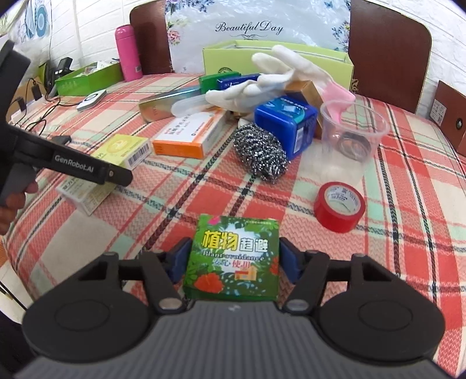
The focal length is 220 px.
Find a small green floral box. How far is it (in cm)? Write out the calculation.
Location: (233, 257)
Endpoints: (189, 256), (278, 260)
Span in pixels = √((278 - 189)² + (260 - 256)²) = 89 px
Physical span ≈ 5.1 cm
Distance = focal length × physical span / span in pixels = 220 × 5.1 / 89 = 12.6 cm
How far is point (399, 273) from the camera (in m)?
0.131
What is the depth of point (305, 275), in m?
0.074
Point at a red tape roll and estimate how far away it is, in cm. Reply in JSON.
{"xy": [337, 198], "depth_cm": 19.4}
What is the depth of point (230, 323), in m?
0.049
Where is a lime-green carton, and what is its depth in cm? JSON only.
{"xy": [230, 55], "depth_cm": 34.3}
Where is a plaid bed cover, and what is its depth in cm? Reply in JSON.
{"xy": [411, 228], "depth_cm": 16.2}
